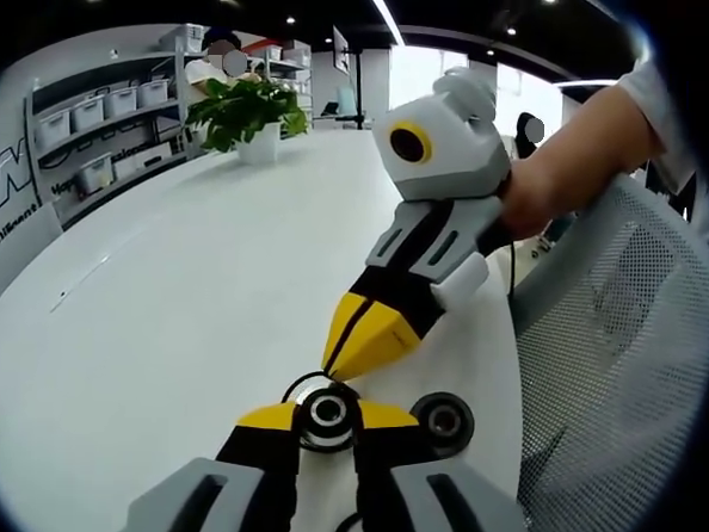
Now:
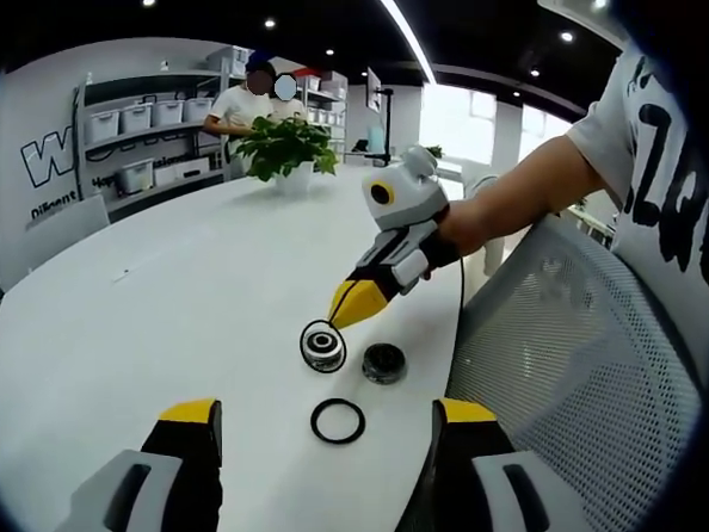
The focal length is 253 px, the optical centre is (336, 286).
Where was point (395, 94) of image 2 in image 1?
[364, 54]
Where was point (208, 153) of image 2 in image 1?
[169, 137]
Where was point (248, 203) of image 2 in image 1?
[209, 178]
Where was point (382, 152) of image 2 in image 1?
[354, 113]
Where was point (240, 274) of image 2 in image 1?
[188, 280]
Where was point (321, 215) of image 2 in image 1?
[295, 181]
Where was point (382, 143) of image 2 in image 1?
[354, 104]
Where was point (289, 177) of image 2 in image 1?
[252, 143]
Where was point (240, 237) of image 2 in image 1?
[192, 224]
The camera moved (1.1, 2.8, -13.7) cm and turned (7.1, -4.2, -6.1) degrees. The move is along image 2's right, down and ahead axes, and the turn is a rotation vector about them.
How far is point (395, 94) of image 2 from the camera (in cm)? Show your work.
Match in image 1: (364, 54)
Lens distortion: too large to triangulate
Estimated depth ~ 430.9 cm
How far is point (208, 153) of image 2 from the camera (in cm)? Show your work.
Match in image 1: (169, 137)
Lens distortion: too large to triangulate
Estimated depth ~ 240.8 cm
